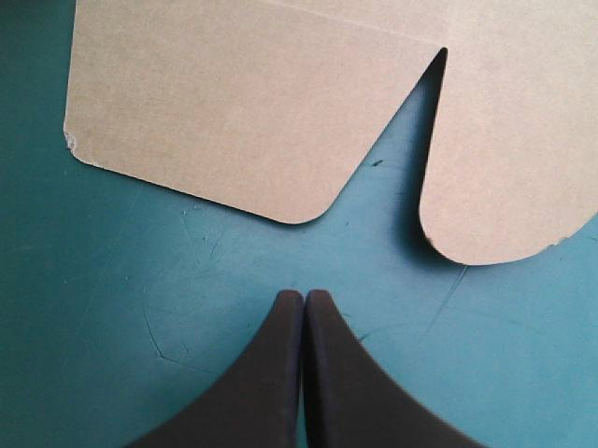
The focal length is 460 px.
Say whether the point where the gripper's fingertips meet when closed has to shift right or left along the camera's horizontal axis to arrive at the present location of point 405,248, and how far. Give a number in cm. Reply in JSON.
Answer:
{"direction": "right", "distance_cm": 4.6}

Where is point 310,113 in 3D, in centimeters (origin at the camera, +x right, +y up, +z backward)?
(0.6, 3.9, -20.1)

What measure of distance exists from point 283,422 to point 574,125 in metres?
0.183

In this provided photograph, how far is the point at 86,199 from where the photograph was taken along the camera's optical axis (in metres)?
0.200

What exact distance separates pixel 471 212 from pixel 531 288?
0.047 m

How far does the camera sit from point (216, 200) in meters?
0.201

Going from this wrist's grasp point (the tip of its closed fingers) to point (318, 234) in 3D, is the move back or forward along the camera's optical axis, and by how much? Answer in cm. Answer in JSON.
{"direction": "forward", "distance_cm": 8.1}

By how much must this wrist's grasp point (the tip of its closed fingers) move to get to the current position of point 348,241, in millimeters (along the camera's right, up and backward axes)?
(21, 15, -81)

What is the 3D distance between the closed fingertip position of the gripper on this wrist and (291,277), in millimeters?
76

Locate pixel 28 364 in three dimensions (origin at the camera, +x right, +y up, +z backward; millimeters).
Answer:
(-106, -64, -183)

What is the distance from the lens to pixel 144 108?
0.676 ft

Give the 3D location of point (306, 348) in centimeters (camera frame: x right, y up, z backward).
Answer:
(0.2, -3.2, -10.0)

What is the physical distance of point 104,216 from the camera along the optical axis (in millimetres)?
199

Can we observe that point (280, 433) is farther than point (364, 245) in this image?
No

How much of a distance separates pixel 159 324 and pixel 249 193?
2.58 inches

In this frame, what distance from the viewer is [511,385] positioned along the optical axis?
193 millimetres

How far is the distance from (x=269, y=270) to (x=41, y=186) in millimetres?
104

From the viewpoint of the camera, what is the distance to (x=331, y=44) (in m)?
0.199

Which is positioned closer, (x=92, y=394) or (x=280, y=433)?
(x=280, y=433)

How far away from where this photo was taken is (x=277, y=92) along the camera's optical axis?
7.97 inches

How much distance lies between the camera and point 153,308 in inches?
7.53

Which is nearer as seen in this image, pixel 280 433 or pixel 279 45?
pixel 280 433

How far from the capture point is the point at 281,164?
0.201 meters

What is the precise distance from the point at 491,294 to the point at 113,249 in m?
0.163

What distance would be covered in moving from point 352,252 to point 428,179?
45 millimetres
